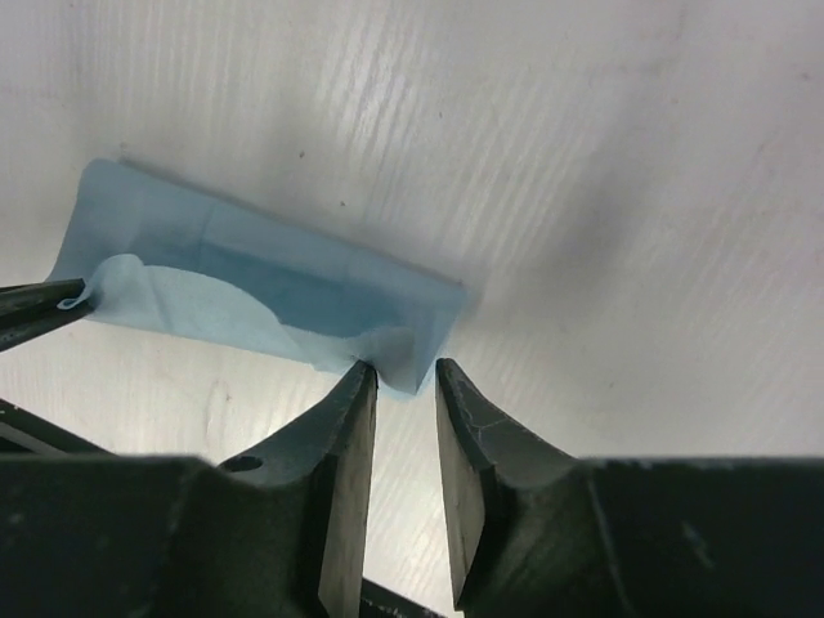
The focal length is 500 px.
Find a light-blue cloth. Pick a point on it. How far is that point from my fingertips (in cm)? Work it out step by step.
Where the fingertips would meet: pixel (405, 367), depth ≈ 14.9 cm
Light-blue cloth: pixel (290, 289), depth ≈ 17.2 cm
Forward = object depth - fingertip depth = 17.2 - 14.9 = 2.3 cm
Right of the fingertips ≈ -4.0 cm
Down from the fingertips ≈ -2.4 cm
Distance = √(forward² + right² + down²) = √(2.3² + (-4.0)² + (-2.4)²) = 5.2 cm
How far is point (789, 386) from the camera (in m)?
0.148
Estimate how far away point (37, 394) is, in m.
0.244
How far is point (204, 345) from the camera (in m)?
0.203
